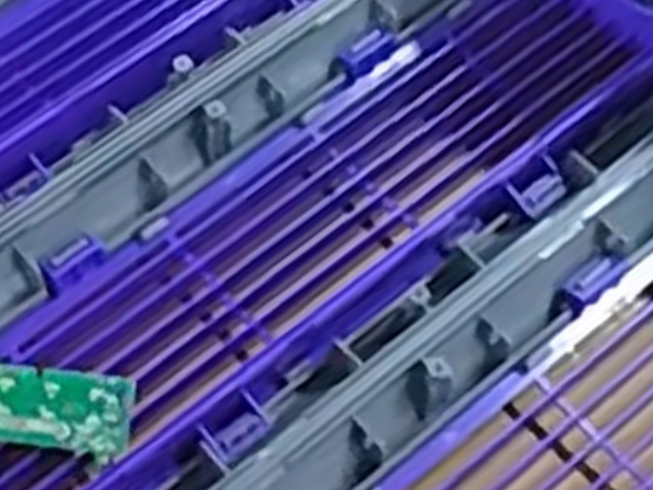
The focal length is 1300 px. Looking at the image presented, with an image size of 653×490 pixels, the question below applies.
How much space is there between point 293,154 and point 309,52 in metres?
0.028

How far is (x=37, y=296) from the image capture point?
1.009 feet

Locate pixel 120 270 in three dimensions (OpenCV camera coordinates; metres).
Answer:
(-0.050, 0.006, 0.316)

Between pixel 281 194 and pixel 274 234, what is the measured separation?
0.041 ft

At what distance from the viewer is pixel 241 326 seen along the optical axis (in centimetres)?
31.5

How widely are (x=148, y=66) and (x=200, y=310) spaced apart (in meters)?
0.067

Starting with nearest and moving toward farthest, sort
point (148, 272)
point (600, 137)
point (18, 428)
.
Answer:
point (18, 428) → point (148, 272) → point (600, 137)

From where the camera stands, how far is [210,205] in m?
0.329

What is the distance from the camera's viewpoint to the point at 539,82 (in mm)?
360

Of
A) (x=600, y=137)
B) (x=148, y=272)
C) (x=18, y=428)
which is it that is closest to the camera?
(x=18, y=428)

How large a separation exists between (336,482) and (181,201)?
83 mm

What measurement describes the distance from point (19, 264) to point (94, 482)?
58 millimetres

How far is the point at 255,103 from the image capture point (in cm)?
33.9

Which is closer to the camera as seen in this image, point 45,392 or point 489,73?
point 45,392

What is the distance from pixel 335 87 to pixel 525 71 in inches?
2.01

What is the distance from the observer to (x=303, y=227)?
0.332 metres

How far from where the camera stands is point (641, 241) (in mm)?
331

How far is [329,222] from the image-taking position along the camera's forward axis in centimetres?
33.3

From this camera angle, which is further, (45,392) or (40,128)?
(40,128)

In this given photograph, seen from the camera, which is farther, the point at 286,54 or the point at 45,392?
the point at 286,54

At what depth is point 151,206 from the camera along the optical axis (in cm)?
32.3

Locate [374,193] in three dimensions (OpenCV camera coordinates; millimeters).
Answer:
(12, -13, 339)

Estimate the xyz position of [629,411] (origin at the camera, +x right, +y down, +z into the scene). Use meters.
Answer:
(0.067, 0.038, 0.310)
